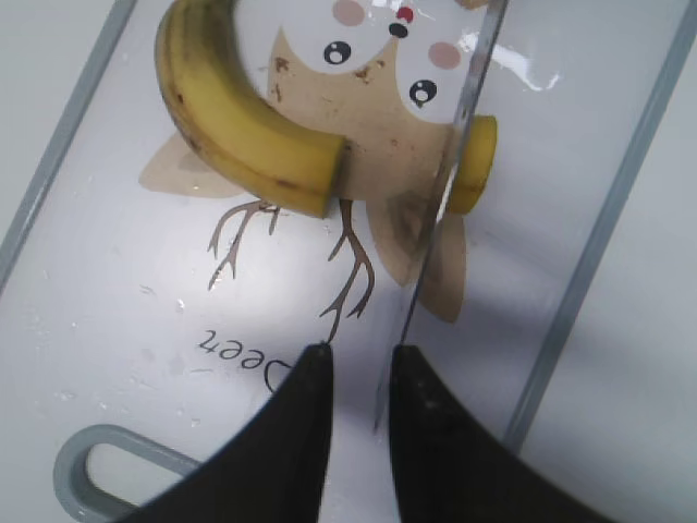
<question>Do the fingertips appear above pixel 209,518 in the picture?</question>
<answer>Yes.</answer>
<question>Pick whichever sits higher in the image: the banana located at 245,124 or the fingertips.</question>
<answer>In the image, the banana located at 245,124 appears higher than the fingertips.</answer>
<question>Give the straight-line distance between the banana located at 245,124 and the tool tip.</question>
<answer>The banana located at 245,124 sits 111 mm from the gripper's fingertips.</answer>
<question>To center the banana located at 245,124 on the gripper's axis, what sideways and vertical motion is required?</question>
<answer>Aligning the claw with the banana located at 245,124 in the gripper's frame takes 40 mm to the left and 45 mm up.</answer>
